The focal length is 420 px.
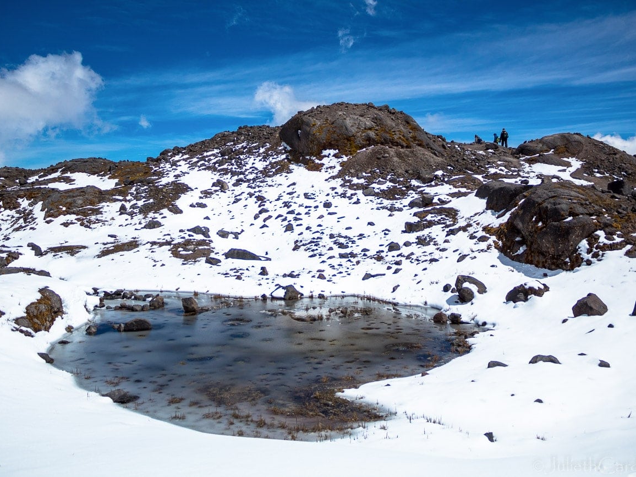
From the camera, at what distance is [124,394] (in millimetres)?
11962

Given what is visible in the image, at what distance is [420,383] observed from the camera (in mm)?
12582

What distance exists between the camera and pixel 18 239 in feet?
130

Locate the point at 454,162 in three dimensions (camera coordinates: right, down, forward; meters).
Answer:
(14.94, -8.39, 45.63)

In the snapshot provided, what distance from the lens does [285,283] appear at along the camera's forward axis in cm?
2800

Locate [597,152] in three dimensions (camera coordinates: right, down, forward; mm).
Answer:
(30374, -9380, 45140)

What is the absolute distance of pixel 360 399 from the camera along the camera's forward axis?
11.7 meters

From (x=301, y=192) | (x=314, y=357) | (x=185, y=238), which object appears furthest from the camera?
(x=301, y=192)

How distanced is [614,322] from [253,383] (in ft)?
41.3

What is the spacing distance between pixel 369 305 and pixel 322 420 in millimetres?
13946

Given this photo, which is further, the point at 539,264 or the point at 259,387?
the point at 539,264

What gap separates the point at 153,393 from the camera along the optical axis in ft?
40.7

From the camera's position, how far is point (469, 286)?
71.4ft

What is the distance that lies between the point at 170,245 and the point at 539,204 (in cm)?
2731

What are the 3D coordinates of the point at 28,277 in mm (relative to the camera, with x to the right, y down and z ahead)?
(-14742, 1990, 21257)

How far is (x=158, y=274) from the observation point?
3075cm

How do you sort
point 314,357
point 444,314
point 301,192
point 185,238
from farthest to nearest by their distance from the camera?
point 301,192 > point 185,238 > point 444,314 > point 314,357

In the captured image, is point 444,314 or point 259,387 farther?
point 444,314

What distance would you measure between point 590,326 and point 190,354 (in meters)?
14.9

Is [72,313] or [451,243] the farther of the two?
[451,243]

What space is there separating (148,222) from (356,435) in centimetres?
3480

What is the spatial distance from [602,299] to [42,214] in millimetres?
48171

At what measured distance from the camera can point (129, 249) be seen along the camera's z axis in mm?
34743
